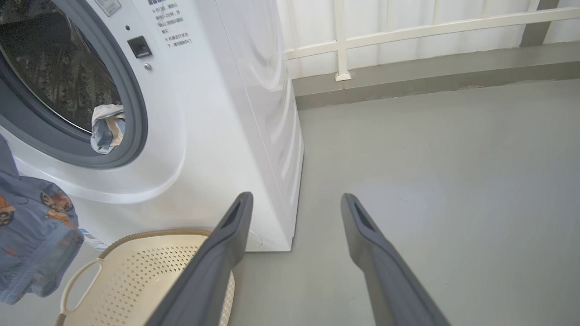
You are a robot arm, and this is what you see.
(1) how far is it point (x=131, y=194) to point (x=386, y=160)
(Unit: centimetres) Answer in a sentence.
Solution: The actual distance between point (x=131, y=194) and point (x=386, y=160) is close to 59.1 centimetres.
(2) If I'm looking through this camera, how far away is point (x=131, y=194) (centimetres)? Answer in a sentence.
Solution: Seen from the camera, point (x=131, y=194) lies at a depth of 40.9 centimetres.
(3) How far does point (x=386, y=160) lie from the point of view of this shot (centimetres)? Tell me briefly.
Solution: In camera coordinates, point (x=386, y=160) has a depth of 60.4 centimetres.
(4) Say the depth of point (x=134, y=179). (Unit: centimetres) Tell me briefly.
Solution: The camera sees point (x=134, y=179) at a depth of 38.8 centimetres.
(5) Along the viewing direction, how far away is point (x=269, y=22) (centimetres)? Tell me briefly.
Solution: By my estimate, point (x=269, y=22) is 39.9 centimetres from the camera.
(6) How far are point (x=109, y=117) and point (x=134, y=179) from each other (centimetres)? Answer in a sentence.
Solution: The direct distance between point (x=109, y=117) and point (x=134, y=179) works out to 11.6 centimetres.
